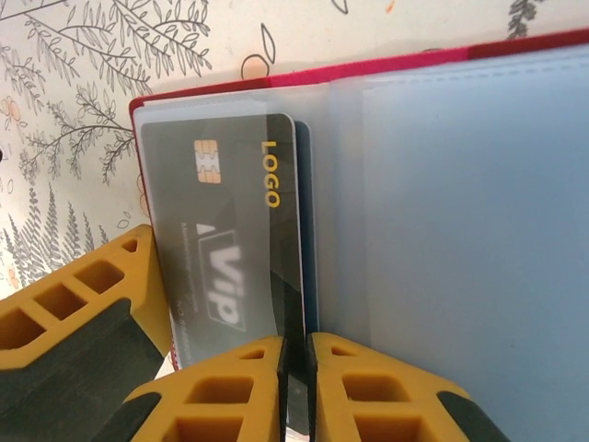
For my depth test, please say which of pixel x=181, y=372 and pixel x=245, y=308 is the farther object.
Pixel x=245, y=308
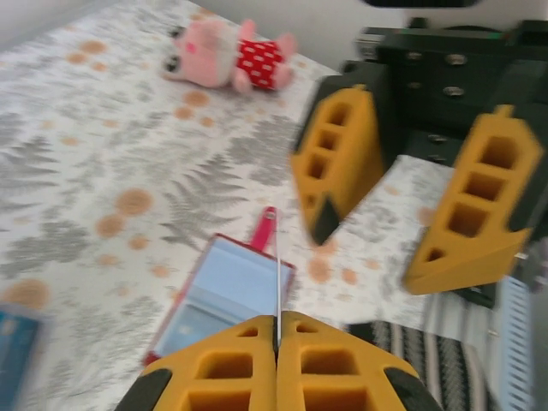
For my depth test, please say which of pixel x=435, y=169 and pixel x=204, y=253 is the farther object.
Pixel x=435, y=169
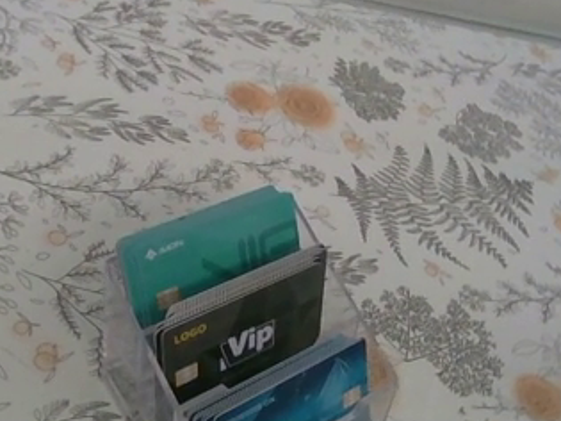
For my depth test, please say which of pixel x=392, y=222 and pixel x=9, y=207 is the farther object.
Pixel x=392, y=222
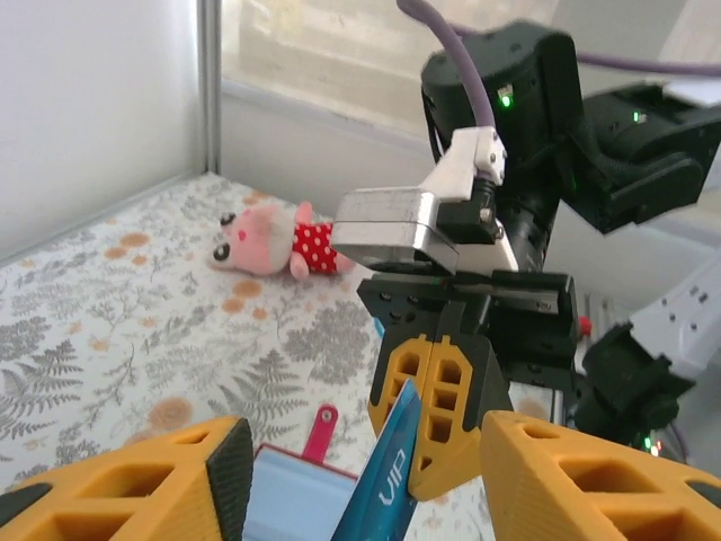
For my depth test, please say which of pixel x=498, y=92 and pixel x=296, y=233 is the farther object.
Pixel x=296, y=233
